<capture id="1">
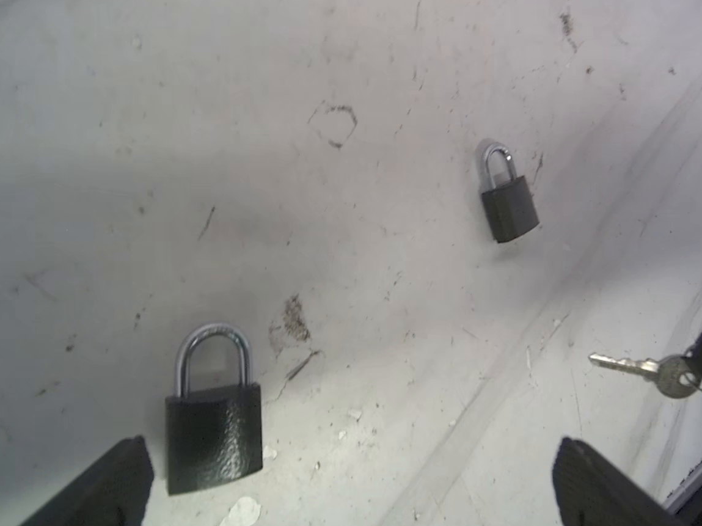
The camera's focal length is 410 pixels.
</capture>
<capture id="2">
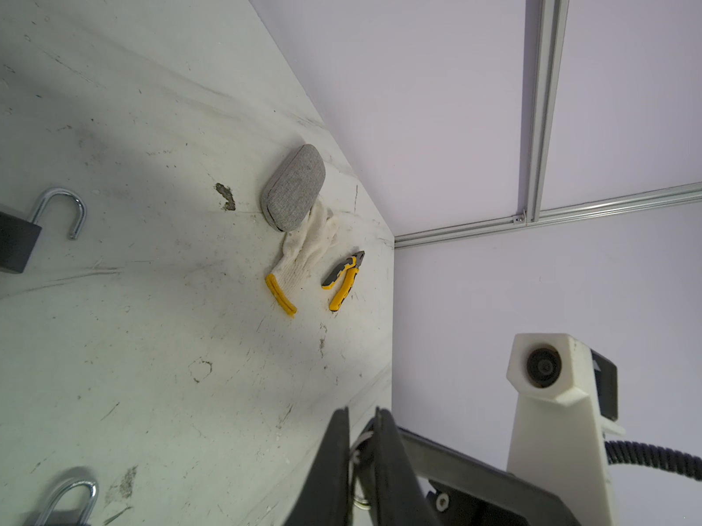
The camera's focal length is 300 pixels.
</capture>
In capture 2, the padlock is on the left.
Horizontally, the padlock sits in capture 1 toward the left.
